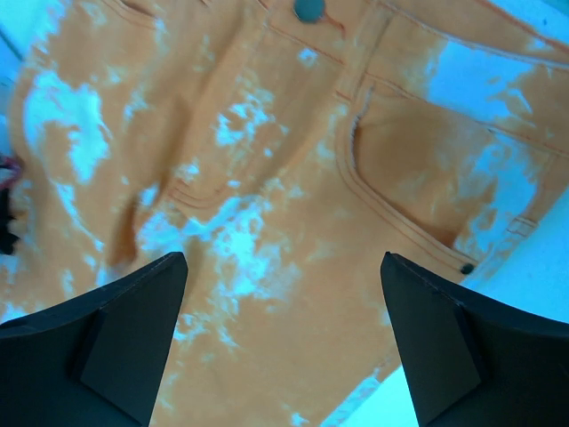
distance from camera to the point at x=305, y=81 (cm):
22.5
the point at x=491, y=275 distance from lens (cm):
20.7
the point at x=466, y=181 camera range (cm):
19.6
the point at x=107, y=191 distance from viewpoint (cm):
29.5
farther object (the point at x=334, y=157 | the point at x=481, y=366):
point at x=334, y=157
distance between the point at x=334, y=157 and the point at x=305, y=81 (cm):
5.2
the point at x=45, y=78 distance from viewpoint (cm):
31.3
